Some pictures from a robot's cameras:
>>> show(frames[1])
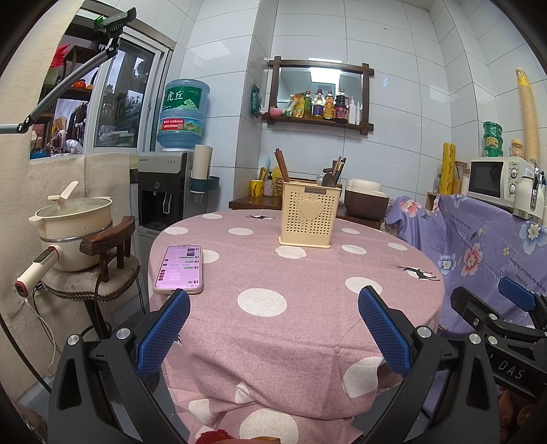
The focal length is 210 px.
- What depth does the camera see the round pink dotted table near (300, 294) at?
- 314 mm
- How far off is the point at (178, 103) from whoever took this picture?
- 838 mm
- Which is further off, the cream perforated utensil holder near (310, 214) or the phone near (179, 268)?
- The cream perforated utensil holder
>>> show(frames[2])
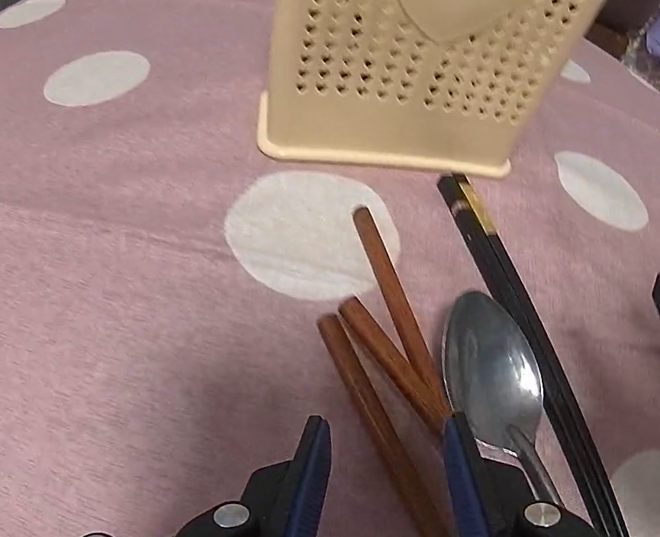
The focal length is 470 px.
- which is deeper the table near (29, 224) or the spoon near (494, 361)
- The table
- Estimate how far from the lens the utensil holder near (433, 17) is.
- 161 mm
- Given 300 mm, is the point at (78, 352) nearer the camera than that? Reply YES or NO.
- YES
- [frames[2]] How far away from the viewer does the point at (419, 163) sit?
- 223 mm
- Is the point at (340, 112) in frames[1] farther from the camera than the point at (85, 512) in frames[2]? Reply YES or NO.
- YES
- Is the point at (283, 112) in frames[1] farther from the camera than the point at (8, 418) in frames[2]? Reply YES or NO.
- YES
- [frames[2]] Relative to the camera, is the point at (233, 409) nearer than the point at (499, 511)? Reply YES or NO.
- NO
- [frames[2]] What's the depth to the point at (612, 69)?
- 416 mm
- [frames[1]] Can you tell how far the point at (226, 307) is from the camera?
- 264 mm
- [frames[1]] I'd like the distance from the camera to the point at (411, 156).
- 1204 mm
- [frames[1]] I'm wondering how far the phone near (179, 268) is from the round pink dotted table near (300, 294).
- 202 mm
